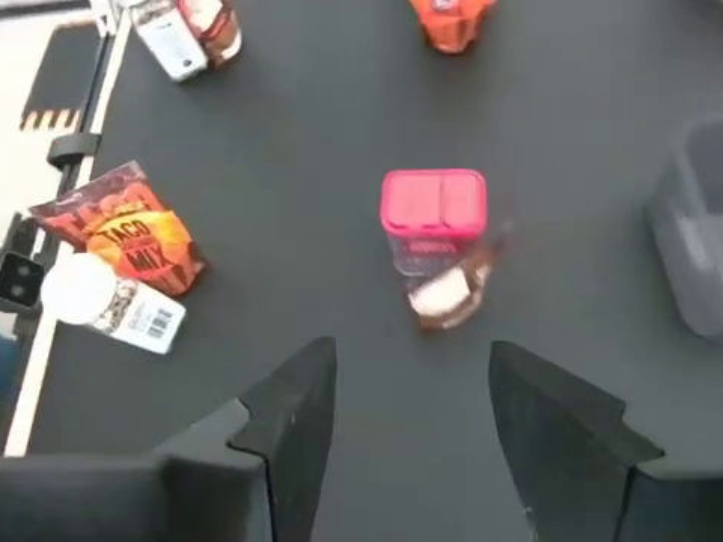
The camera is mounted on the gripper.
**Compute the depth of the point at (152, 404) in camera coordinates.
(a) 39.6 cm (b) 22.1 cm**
(a)

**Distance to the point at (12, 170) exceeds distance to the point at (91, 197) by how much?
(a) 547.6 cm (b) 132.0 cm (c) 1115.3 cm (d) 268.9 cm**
(b)

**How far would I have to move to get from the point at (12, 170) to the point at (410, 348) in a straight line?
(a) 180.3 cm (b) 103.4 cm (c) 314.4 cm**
(a)

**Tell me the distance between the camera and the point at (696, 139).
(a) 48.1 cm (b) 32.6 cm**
(b)

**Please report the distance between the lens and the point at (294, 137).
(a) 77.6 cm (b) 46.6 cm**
(b)

